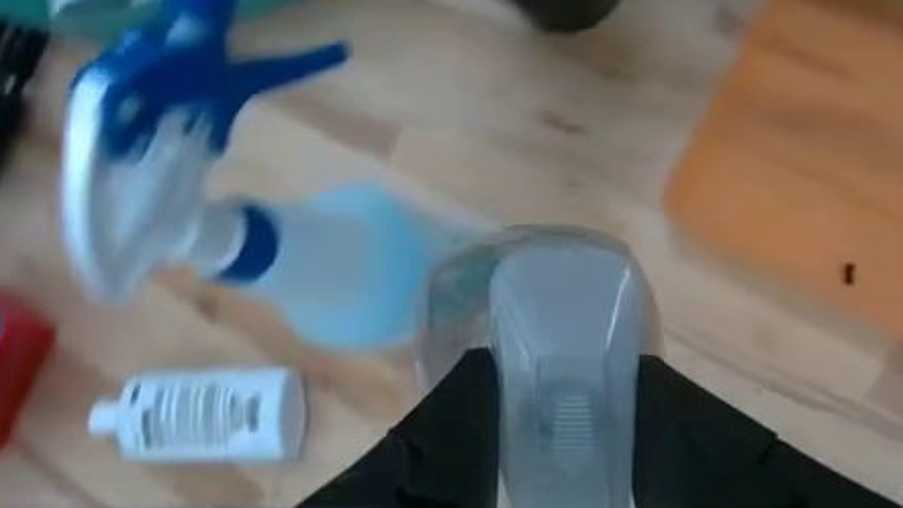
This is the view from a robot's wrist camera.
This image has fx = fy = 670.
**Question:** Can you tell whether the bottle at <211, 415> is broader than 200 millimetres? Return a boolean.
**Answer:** False

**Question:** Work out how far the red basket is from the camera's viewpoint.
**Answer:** 546 millimetres

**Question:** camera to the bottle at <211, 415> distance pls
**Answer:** 486 millimetres

